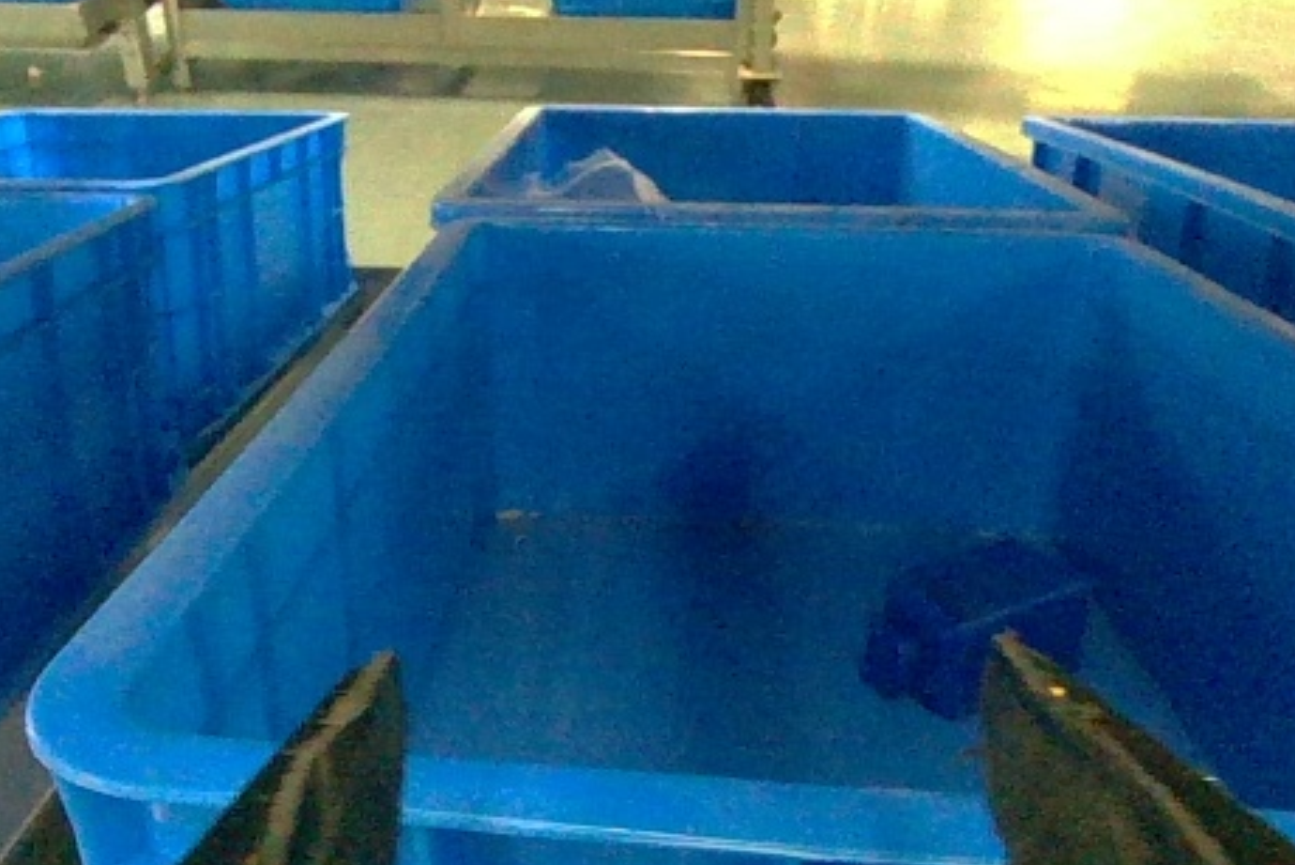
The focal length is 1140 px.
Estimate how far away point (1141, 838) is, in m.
0.08
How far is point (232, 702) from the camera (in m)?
0.24
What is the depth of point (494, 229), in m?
0.55
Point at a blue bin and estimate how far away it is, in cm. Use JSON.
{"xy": [857, 167], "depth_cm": 97.9}
